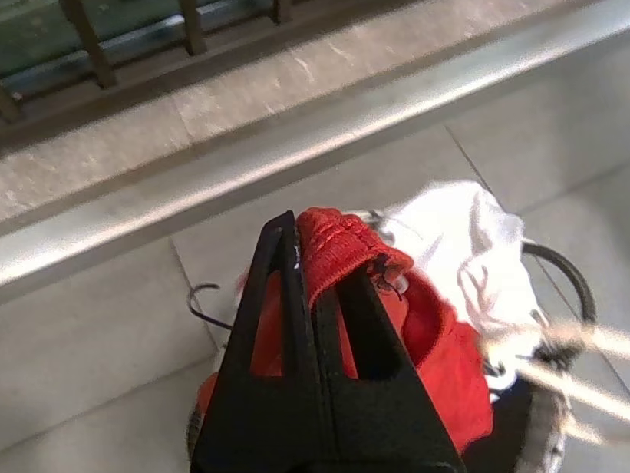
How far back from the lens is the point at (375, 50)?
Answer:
0.765 m
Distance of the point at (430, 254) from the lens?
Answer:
0.554 m
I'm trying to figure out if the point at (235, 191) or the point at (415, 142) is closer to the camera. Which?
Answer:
the point at (235, 191)
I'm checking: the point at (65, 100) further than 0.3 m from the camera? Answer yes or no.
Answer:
yes
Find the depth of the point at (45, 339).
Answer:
0.800 m
